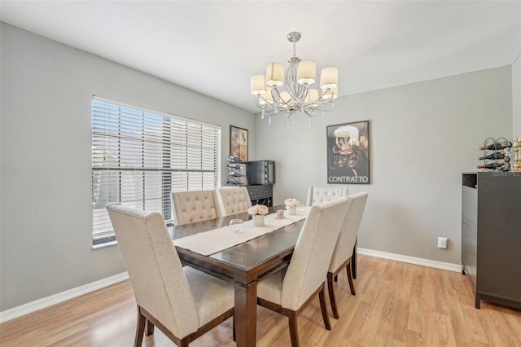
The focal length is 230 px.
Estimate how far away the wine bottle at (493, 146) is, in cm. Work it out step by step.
Edge pixels: (480, 147), (512, 145)
Actual size ≈ 30.6 cm
Size in pixels = √((512 - 480)² + (147 - 145)²) = 32 px
Distance from the camera = focal length · actual size / size in pixels = 230 · 30.6 / 32 = 219.9 cm
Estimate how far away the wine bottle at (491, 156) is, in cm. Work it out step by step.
Edge pixels: (478, 157), (505, 155)
Actual size ≈ 26.2 cm
Size in pixels = √((505 - 478)² + (157 - 155)²) = 27 px
Distance from the camera = focal length · actual size / size in pixels = 230 · 26.2 / 27 = 223.2 cm
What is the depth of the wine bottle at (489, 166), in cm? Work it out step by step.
Edge pixels: (477, 166), (503, 166)
Actual size ≈ 25.5 cm
Size in pixels = 503 - 477 = 26 px
Distance from the camera = focal length · actual size / size in pixels = 230 · 25.5 / 26 = 225.6 cm
